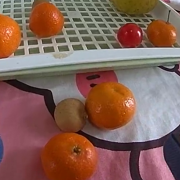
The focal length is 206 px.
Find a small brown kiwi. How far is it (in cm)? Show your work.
Location: (70, 115)
Edges: (54, 115), (86, 115)
Apparent size = 86 − 54 = 32 px
Actual size ≈ 2.5 cm
Distance = focal length × actual size ÷ apparent size = 206 × 2.5 ÷ 32 = 16.1 cm
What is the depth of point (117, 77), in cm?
21.4
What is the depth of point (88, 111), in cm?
15.7
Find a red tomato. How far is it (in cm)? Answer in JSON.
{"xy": [129, 35], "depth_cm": 21.9}
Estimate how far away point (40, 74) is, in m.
0.19
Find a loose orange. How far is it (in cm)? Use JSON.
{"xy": [69, 159], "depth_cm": 11.6}
